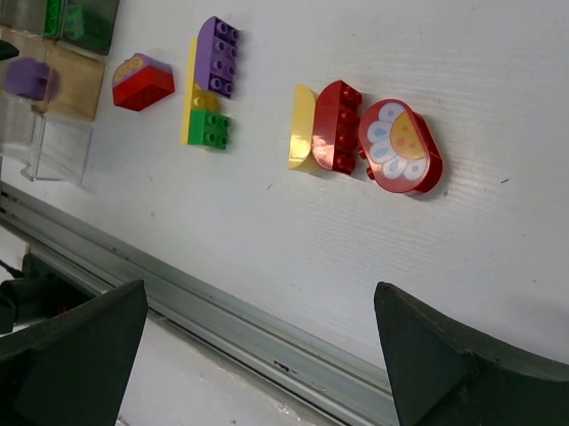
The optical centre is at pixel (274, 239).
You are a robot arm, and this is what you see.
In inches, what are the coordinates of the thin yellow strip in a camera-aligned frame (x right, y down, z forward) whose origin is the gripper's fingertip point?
(-2.8, -5.7, 8.4)
